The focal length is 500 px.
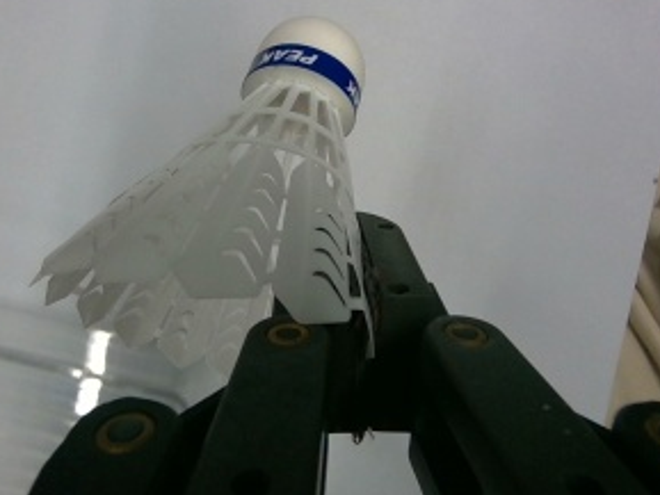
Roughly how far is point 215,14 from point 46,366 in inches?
7.97

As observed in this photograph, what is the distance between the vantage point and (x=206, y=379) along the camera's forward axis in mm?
251

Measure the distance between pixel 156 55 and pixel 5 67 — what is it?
3.16 inches

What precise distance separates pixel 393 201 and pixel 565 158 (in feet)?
0.296

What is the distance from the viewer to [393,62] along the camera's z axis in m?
0.256

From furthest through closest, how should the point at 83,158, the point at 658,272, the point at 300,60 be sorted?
1. the point at 658,272
2. the point at 83,158
3. the point at 300,60

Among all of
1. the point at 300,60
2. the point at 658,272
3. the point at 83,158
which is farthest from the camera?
the point at 658,272

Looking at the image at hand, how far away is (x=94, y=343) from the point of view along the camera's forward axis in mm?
249

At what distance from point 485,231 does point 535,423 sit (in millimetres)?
210

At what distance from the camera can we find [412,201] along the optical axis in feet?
0.840

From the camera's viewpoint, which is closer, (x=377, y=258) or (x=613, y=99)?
(x=377, y=258)

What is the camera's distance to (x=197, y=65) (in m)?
0.252

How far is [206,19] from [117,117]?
6.9cm

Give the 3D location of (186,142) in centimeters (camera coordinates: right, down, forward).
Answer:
(-7.5, -5.4, 25.2)

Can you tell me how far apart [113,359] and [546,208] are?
9.26 inches

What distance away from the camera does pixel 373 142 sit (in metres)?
0.255

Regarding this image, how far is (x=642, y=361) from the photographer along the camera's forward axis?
0.304m

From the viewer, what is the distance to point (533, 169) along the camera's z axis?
0.258 metres

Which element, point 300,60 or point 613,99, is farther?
point 613,99

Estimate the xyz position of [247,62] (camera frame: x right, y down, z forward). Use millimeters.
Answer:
(-43, -96, 253)

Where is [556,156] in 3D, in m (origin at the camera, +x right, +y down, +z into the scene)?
(0.115, -0.047, 0.258)

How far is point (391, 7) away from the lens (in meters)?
0.256

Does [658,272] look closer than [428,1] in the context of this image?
No
